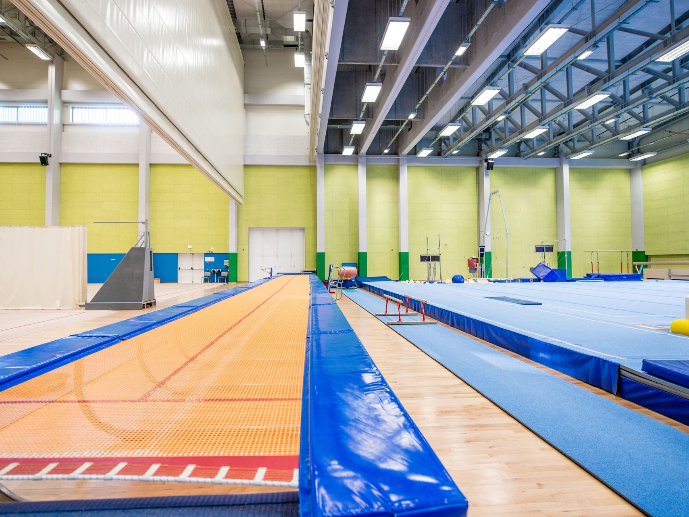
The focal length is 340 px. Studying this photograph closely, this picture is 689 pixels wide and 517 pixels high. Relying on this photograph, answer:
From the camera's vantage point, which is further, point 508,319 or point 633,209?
point 633,209

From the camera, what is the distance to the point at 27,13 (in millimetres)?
3598

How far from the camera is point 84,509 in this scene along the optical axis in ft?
3.36

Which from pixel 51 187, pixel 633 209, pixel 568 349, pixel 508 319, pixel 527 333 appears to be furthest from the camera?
pixel 633 209

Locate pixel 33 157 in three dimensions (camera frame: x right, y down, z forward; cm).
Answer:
(-1358, -438, 1434)

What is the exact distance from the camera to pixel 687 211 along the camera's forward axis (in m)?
15.4

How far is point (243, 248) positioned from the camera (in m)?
15.7

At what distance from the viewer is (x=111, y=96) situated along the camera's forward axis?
14.8 m

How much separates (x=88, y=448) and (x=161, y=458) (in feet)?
1.05

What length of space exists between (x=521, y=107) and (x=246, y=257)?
12920 millimetres

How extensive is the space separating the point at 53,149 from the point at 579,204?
24247mm

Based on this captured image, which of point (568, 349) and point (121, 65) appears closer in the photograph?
point (568, 349)

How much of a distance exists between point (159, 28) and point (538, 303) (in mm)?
8590

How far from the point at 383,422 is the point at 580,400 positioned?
189 cm

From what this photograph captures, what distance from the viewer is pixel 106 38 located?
4.65 metres

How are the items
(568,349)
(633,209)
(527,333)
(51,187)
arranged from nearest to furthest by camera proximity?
(568,349) → (527,333) → (51,187) → (633,209)

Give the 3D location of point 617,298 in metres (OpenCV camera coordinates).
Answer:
(5.45, 0.80, 7.09)

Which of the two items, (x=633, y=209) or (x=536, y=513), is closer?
(x=536, y=513)

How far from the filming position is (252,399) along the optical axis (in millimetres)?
1792

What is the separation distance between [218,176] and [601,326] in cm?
1036

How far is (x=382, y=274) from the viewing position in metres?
16.2

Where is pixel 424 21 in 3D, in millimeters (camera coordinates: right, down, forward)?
(1699, -5085, 7423)

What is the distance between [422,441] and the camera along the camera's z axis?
3.95 feet
